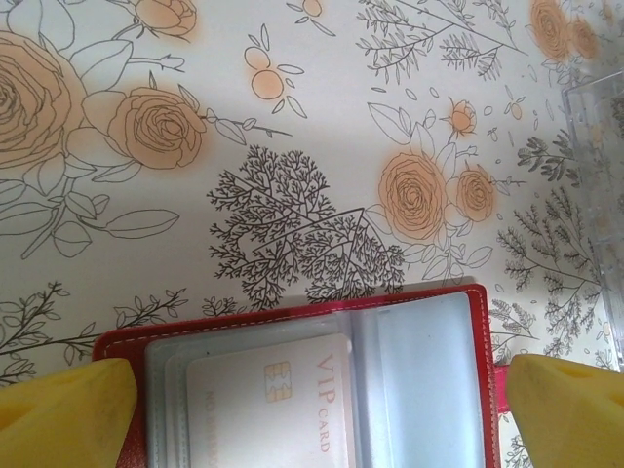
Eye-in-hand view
<question>Would the tool's pointing direction hit within 2 centimeters of the pale card located at (x=268, y=405)?</question>
<answer>no</answer>
<question>What is the depth value of the pale card located at (x=268, y=405) in centimeters?</question>
<answer>12 centimeters</answer>
